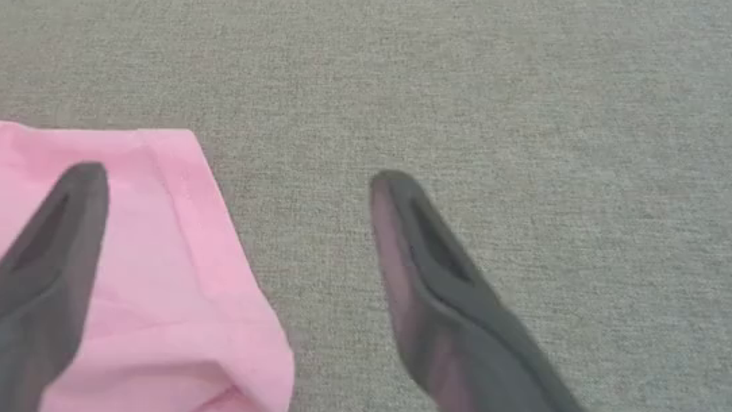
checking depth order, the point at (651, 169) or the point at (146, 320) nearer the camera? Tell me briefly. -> The point at (146, 320).
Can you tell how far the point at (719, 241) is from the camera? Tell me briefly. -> Around 9.4 inches.
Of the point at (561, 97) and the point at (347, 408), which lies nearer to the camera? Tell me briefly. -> The point at (347, 408) is closest.
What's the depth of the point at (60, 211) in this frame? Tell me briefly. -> Approximately 3.5 inches.
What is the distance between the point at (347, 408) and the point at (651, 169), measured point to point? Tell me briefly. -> 5.4 inches
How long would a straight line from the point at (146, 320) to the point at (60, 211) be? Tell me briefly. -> Looks like 4.3 inches.
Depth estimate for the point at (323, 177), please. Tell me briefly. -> Depth: 9.6 inches.
